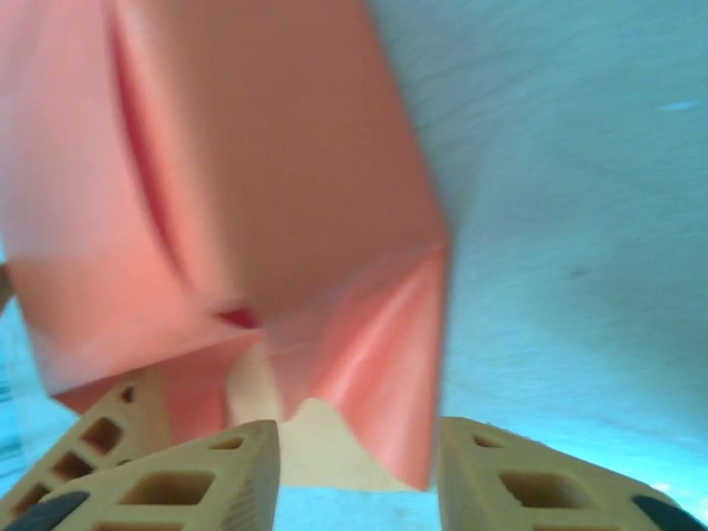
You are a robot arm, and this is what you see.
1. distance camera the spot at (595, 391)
11.0 centimetres
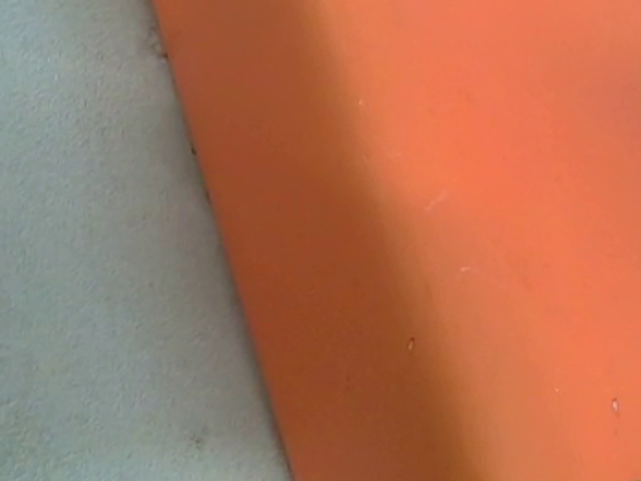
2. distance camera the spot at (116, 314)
18.1 centimetres
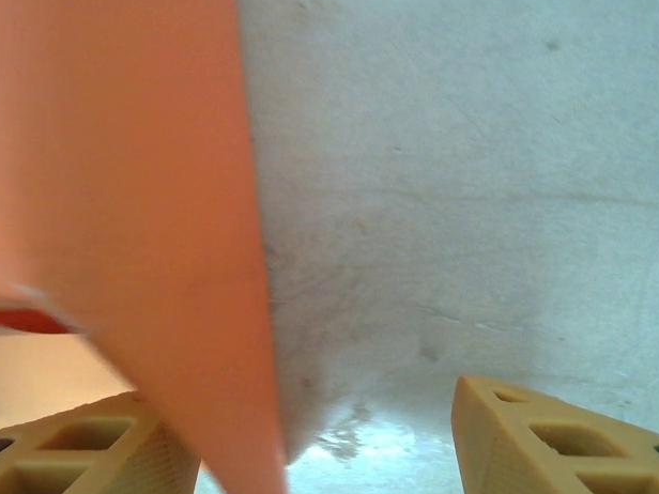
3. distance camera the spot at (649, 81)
9.3 centimetres
